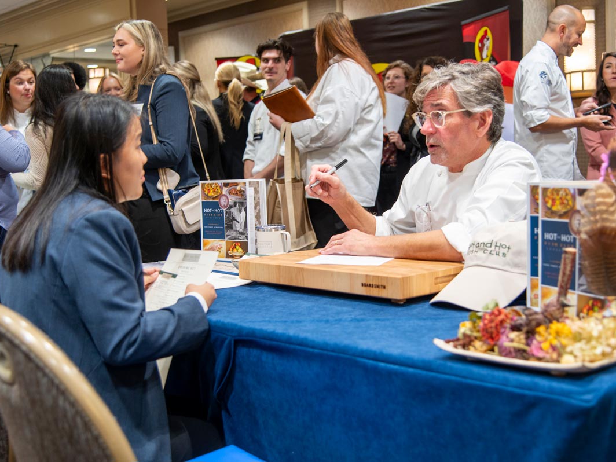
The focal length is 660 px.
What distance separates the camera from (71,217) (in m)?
1.15

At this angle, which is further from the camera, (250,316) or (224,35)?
(224,35)

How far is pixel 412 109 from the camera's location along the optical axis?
13.1 feet

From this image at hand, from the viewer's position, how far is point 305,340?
117 cm

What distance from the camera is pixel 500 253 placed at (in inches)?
54.2

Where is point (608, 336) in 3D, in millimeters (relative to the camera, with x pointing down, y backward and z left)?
(146, -912, -415)

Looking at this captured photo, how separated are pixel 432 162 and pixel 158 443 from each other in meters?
1.14

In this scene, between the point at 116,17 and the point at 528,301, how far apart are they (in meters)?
6.66

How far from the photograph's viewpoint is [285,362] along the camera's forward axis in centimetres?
122

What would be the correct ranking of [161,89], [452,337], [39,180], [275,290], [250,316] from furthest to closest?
[39,180] → [161,89] → [275,290] → [250,316] → [452,337]

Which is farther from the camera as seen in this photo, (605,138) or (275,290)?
(605,138)

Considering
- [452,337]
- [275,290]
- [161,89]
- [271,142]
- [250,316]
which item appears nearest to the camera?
[452,337]

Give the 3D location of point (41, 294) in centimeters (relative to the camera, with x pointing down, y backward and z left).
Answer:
(11, -115, 46)

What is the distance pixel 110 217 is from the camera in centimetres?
116

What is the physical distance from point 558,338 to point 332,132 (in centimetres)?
217

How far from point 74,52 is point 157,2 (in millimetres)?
1577

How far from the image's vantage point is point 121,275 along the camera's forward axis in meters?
1.15

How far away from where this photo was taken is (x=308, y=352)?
1170mm

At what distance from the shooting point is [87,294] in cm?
111

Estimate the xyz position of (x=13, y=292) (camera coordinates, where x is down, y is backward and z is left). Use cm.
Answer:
(11, -118, 53)

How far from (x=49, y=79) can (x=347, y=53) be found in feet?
4.37

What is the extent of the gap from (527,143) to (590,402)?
9.56 ft

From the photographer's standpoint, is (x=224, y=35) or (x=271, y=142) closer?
(x=271, y=142)
